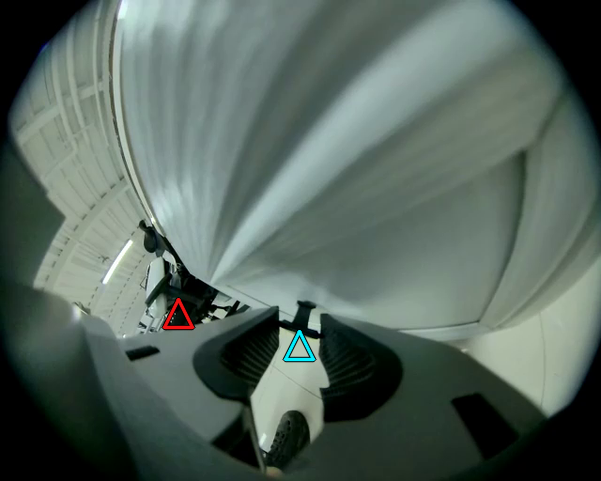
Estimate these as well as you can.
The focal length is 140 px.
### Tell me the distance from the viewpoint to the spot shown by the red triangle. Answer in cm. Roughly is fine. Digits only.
63

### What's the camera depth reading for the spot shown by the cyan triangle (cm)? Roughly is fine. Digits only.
50

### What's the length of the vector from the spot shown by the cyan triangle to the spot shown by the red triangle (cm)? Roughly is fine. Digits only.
73

